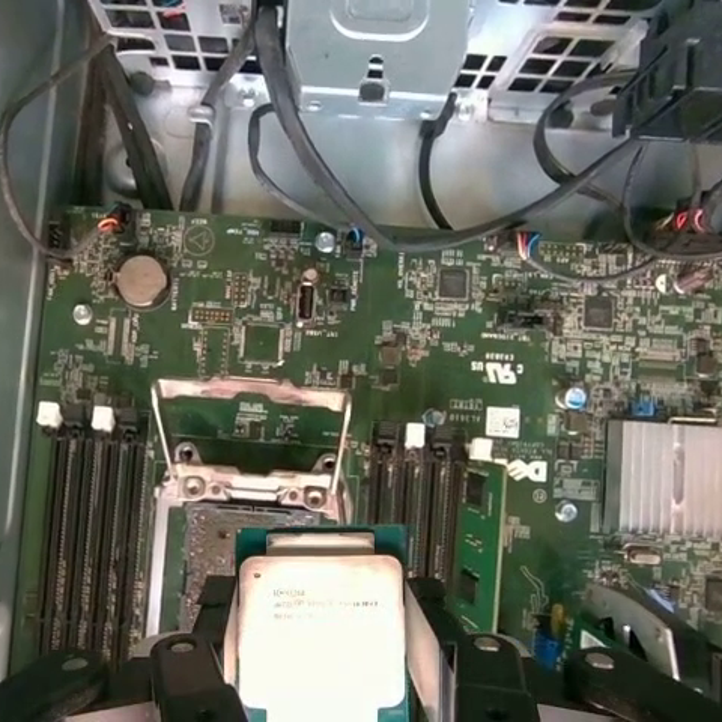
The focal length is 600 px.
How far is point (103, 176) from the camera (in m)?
0.257
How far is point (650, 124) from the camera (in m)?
0.185
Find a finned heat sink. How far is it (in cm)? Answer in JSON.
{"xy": [671, 480], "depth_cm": 21.9}
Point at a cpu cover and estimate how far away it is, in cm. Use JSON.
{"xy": [250, 486], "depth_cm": 22.4}
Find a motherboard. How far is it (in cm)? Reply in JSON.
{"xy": [441, 346], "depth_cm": 23.5}
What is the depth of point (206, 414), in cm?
23.4
